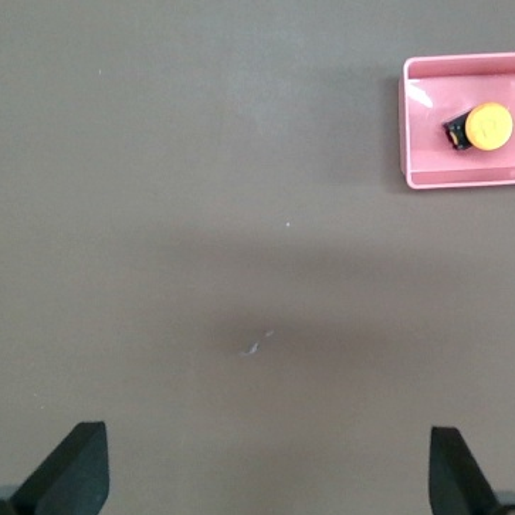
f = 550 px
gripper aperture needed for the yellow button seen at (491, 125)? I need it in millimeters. roughly 39 mm
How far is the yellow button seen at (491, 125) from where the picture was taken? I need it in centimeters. The camera is 44.8 cm from the yellow button seen at (491, 125).
